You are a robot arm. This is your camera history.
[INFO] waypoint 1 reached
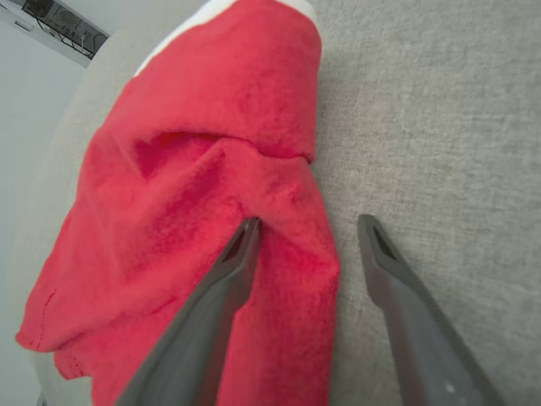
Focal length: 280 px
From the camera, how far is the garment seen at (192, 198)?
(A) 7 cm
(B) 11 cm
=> B
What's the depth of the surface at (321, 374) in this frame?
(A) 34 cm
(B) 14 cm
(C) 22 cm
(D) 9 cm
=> D
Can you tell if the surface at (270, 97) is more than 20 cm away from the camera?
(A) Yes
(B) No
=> B
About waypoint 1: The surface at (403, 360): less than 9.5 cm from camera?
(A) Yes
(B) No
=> A
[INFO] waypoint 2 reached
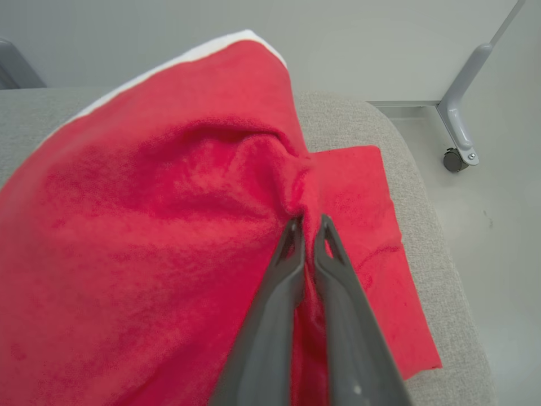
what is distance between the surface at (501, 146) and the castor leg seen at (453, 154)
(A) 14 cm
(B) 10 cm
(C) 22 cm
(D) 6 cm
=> A
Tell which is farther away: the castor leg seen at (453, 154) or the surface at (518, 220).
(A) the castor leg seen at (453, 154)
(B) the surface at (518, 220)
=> A
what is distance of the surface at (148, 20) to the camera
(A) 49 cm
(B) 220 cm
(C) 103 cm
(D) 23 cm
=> A
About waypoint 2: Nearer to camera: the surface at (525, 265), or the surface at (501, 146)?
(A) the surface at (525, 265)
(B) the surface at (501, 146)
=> A
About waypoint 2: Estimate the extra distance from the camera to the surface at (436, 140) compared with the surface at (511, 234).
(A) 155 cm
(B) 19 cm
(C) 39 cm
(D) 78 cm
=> B
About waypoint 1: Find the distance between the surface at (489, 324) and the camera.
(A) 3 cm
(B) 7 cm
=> B
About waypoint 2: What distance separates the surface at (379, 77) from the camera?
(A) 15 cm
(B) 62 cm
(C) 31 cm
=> B
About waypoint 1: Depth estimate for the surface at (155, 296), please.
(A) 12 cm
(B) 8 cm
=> A
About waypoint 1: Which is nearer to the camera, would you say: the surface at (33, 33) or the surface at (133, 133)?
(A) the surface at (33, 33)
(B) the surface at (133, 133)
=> B
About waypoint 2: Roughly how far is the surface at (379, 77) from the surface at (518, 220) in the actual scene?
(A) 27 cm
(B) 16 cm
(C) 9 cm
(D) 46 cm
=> D
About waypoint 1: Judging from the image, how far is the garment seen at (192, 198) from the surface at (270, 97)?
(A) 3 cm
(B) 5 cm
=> B
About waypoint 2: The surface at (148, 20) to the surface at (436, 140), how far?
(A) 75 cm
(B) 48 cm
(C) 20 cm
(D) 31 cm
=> A
